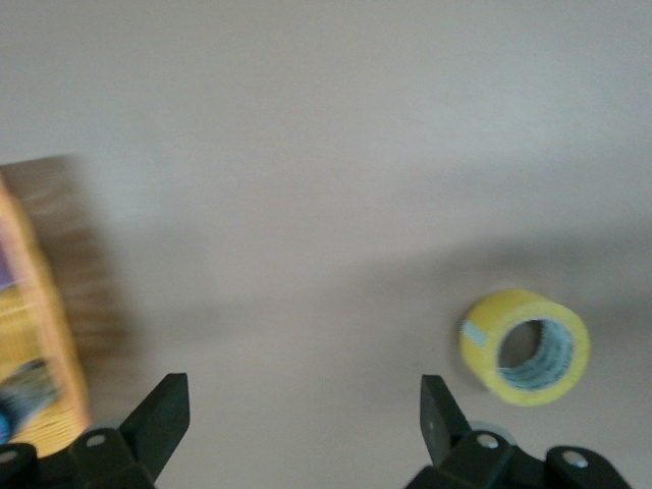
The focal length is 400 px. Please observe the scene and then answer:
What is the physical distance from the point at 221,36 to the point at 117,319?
0.289 metres

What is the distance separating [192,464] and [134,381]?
0.111 meters

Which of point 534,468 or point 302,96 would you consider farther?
point 302,96

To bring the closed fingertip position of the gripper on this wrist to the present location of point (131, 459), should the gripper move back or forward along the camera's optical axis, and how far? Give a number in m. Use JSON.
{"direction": "back", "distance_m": 0.072}

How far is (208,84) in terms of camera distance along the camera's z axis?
1.196 ft

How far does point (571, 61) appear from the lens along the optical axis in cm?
38.3

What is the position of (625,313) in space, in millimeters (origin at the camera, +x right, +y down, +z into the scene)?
(325, 71, 430)

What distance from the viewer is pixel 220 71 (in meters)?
0.364

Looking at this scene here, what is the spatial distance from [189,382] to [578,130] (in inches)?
18.60

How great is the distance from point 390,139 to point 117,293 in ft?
1.010

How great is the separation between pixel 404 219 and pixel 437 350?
147mm

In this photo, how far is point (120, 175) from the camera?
1.216 feet

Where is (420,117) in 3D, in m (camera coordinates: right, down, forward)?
(0.088, -0.127, 0.382)

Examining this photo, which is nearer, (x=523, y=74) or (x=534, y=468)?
(x=534, y=468)

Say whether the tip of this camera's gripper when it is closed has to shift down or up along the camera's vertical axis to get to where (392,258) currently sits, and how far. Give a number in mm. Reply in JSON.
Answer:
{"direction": "up", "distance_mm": 53}

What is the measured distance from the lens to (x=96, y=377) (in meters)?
0.396

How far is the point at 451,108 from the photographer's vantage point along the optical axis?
383 mm

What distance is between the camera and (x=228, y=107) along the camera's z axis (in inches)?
14.53

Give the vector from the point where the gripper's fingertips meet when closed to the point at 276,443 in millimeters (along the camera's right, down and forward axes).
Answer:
(-47, 150, 263)

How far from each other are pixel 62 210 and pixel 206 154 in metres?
0.146

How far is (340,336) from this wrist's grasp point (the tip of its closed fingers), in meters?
0.251

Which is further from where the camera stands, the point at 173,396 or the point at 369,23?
the point at 369,23

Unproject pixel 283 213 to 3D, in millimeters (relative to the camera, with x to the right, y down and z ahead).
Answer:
(-45, -35, 388)

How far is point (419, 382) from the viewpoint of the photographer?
42.7 cm

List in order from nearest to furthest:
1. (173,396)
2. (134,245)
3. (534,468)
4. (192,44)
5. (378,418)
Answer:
1. (534,468)
2. (173,396)
3. (192,44)
4. (134,245)
5. (378,418)

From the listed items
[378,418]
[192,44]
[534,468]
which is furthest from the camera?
[378,418]

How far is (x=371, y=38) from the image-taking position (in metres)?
0.368
